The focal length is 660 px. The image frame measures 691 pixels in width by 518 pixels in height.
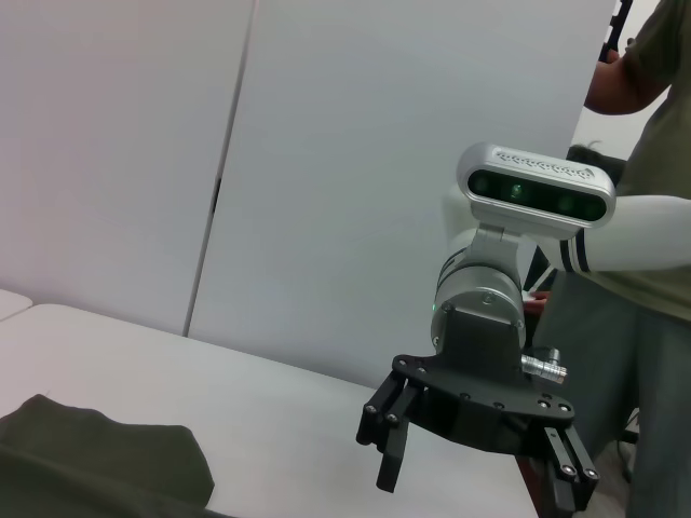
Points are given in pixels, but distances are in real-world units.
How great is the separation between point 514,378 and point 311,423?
37.0 cm

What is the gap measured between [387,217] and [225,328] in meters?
0.246

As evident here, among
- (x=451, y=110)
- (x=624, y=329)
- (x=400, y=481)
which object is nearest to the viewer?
(x=400, y=481)

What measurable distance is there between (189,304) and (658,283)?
0.636m

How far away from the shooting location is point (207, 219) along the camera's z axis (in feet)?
2.619

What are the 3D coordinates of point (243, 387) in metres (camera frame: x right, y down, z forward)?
(-0.103, 0.136, 0.718)

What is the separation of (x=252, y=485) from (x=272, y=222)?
343 millimetres

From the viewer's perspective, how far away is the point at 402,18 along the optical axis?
74.1cm

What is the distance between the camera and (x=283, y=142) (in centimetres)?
77.6

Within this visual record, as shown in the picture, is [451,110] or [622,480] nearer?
[451,110]

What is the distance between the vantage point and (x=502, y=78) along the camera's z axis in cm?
74.9

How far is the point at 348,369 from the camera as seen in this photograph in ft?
2.716

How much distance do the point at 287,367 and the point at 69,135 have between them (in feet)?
1.248

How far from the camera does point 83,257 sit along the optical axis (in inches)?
32.19

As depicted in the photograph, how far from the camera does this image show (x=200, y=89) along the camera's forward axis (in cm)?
76.7

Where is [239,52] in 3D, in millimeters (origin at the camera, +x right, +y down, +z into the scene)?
(-113, -242, 756)

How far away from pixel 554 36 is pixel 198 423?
1.840 feet

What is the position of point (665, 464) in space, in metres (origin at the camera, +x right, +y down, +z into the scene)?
(0.445, 0.274, 0.903)

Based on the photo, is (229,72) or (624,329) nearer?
(229,72)

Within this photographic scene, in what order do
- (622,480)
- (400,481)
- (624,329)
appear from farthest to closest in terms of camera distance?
(622,480)
(624,329)
(400,481)

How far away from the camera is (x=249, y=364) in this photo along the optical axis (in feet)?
2.578

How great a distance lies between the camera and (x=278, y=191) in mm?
788
